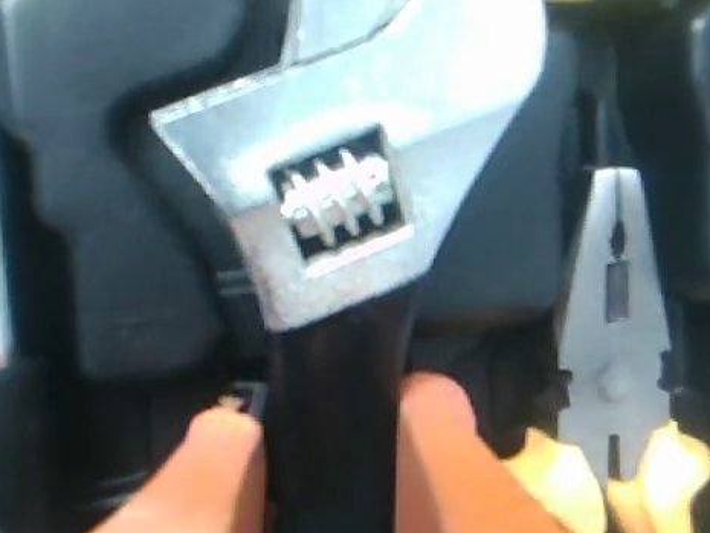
Prompt: Report the depth value at the spot at pixel (435, 498). Reply in plain English.
Response: The camera is separated from the spot at pixel (435, 498) by 0.09 m.

Prompt: Estimate how far from the lens the spot at pixel (350, 304) is. Reply in plain English.
Response: Looking through the camera, the spot at pixel (350, 304) is about 0.10 m away.

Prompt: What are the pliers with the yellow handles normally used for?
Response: They are normally used for gripping, bending or cutting things such as wire.

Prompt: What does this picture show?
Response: Two orange gripper fingers are on either side of the black handle of a silver adjustable wrench, with yellow-handled pliers and a dark molded tool case around it.

Prompt: Under 0.12 m from the camera, the adjustable wrench at pixel (356, 147)? (yes/no)
Response: yes

Prompt: depth from camera for the spot at pixel (190, 443)
Reply in plain English.
Response: The spot at pixel (190, 443) lies at roughly 0.09 m from the camera.

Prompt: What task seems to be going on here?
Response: Picking up or putting away a tool

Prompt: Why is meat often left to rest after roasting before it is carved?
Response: Resting helps the meat keep more of its juices when it is cut.

